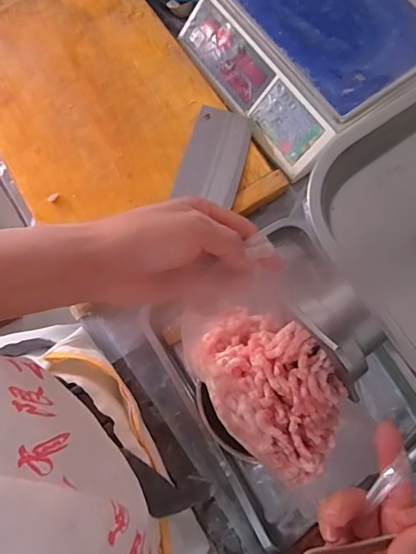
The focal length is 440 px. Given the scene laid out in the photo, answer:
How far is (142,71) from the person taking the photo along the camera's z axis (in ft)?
2.437

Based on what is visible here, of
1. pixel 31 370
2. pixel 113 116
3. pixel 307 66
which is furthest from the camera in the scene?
pixel 113 116

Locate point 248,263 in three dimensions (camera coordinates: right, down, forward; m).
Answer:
(0.032, -0.011, 0.355)

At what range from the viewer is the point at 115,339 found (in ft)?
2.205

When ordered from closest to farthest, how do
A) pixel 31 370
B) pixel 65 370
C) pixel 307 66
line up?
pixel 31 370, pixel 65 370, pixel 307 66

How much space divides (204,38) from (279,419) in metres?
0.631

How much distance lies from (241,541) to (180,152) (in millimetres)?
570

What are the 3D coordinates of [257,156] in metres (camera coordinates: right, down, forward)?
(0.079, -0.192, 0.699)

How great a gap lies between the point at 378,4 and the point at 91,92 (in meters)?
0.475

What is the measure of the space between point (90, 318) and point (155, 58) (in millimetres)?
458

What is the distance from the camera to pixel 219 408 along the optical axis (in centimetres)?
46.1

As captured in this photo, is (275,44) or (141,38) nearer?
(275,44)

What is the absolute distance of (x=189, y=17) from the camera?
74.5cm

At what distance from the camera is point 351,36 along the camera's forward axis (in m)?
0.655

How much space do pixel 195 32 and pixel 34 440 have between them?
699mm

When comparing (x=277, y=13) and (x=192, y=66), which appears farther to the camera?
(x=192, y=66)

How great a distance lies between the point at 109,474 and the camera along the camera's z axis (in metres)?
0.347

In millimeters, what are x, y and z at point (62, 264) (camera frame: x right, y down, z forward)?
(-102, -9, 311)

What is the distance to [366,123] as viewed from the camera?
290mm

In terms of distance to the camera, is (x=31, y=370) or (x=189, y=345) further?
(x=189, y=345)

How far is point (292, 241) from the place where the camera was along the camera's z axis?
66.8 centimetres

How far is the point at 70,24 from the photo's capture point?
0.774 m

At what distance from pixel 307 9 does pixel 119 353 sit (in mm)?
604
